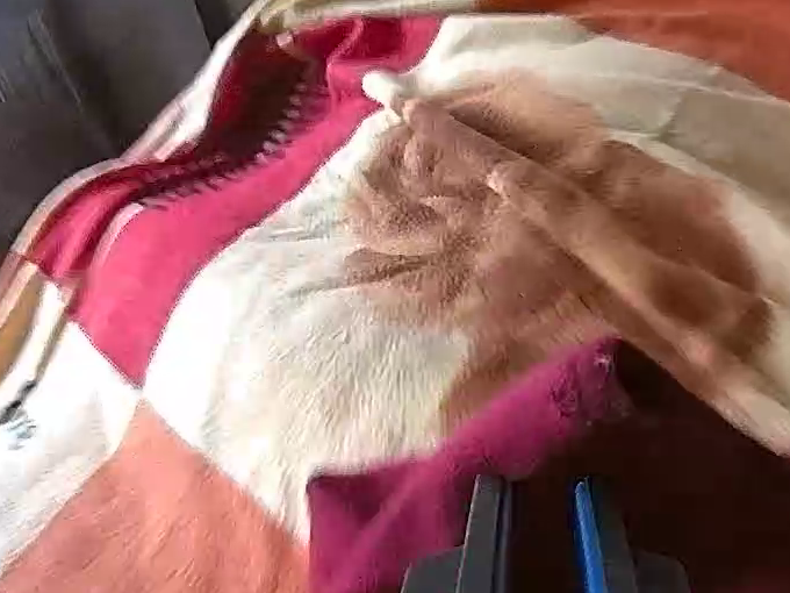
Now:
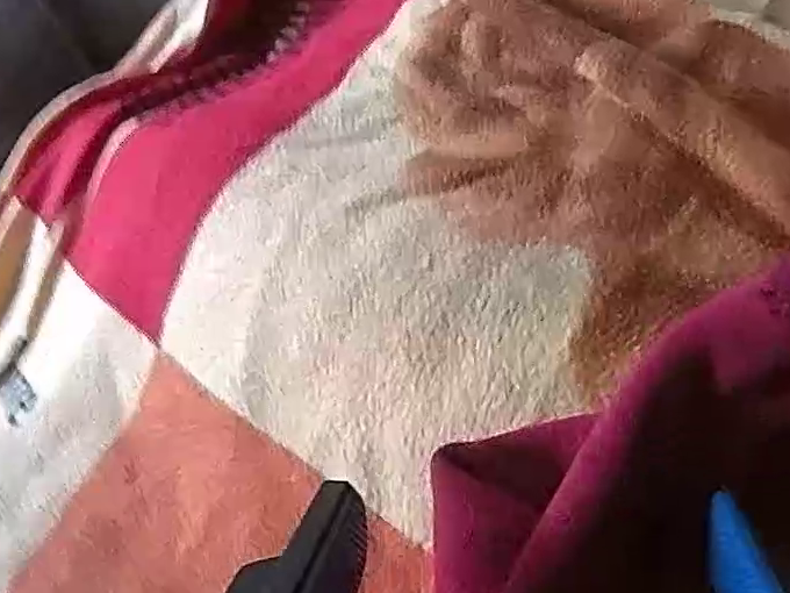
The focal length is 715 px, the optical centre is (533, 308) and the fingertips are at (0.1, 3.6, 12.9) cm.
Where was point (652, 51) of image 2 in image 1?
[555, 168]
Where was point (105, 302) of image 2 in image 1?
[101, 356]
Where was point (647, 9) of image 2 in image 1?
[555, 133]
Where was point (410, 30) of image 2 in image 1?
[365, 144]
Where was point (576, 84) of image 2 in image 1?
[490, 195]
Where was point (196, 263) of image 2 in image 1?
[175, 328]
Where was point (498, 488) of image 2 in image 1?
[352, 510]
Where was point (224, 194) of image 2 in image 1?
[204, 273]
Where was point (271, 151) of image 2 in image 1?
[243, 241]
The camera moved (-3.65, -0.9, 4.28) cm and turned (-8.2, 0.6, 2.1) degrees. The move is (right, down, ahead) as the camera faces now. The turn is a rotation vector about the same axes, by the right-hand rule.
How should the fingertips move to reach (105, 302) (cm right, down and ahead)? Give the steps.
Match in image 1: (101, 356)
Lens distortion: too large to triangulate
Depth by eye: about 24.5 cm
Right of the camera: about -16.9 cm
Down from the camera: about -0.2 cm
From the fingertips = (right, down, depth) - fingertips = (-16.9, -0.2, 24.5) - (0.1, 3.6, 12.9) = (-17.0, -3.8, 11.6) cm
Is that point where the fingertips would close? no
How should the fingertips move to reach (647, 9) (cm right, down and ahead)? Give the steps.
Match in image 1: (555, 133)
Lens distortion: too large to triangulate
Depth by eye: about 22.9 cm
Right of the camera: about 3.9 cm
Down from the camera: about -10.3 cm
From the fingertips = (right, down, depth) - fingertips = (3.9, -10.3, 22.9) - (0.1, 3.6, 12.9) = (3.8, -13.9, 10.0) cm
Is that point where the fingertips would close? no
